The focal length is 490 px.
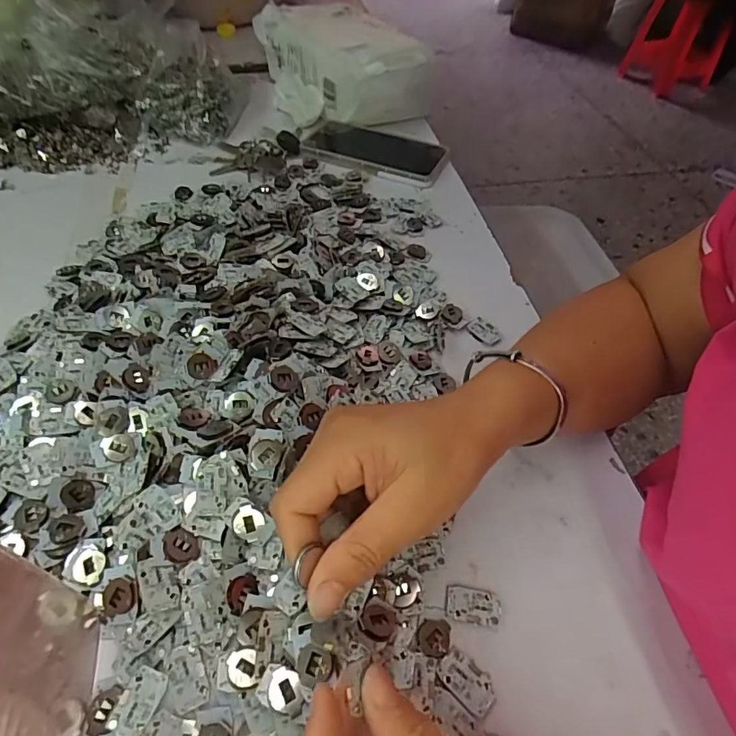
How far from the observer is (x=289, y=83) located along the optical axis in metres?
0.63

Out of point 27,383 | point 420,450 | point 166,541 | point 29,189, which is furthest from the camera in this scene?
point 29,189

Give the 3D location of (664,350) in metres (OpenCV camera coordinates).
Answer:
(0.198, -0.012, 0.328)

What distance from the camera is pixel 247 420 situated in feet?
1.05

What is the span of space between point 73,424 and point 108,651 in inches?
5.69

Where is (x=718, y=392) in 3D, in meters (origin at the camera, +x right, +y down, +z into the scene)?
(0.183, 0.013, 0.256)

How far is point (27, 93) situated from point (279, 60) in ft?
1.05

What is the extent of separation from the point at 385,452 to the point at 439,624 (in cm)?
11.9

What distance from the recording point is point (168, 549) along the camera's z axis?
0.27 metres

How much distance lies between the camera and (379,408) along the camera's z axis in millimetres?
236

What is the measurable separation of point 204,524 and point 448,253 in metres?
0.36

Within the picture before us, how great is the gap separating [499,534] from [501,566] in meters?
0.02

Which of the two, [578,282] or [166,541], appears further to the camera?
[578,282]

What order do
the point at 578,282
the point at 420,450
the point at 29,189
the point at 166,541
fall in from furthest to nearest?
1. the point at 578,282
2. the point at 29,189
3. the point at 166,541
4. the point at 420,450

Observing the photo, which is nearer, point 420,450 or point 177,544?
point 420,450

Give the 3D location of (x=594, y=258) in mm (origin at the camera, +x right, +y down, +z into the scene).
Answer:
(386, -186, 837)

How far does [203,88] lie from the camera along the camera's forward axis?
61.1 centimetres

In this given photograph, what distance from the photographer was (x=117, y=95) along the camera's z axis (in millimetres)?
600

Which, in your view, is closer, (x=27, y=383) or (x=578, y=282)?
(x=27, y=383)

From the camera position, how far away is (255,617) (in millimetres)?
254

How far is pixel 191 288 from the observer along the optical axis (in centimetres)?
40.5

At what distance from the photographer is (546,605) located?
0.28 m

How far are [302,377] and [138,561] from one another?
0.15 metres
